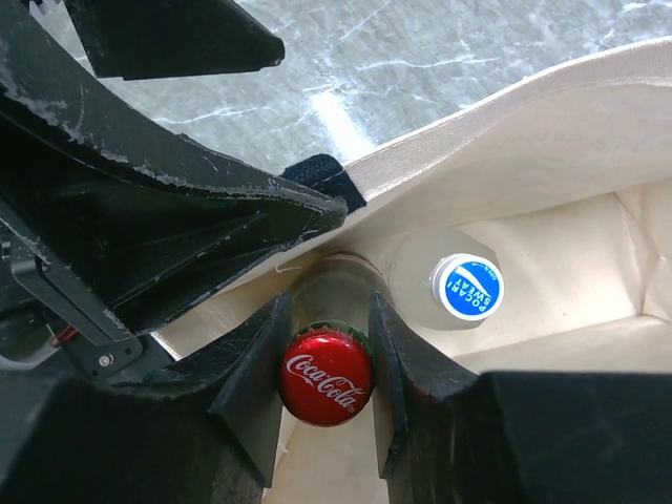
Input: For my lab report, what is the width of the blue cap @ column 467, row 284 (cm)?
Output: 3.1 centimeters or so.
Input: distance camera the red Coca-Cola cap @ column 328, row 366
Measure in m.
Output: 0.081 meters, roughly.
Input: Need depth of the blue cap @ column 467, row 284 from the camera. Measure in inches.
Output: Depth: 7.3 inches.
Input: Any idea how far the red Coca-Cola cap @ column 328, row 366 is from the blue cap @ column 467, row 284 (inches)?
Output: About 4.7 inches apart.
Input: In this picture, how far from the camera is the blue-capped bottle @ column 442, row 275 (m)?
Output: About 0.185 meters.
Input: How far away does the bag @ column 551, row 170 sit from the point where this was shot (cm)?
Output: Depth: 24.6 centimeters.
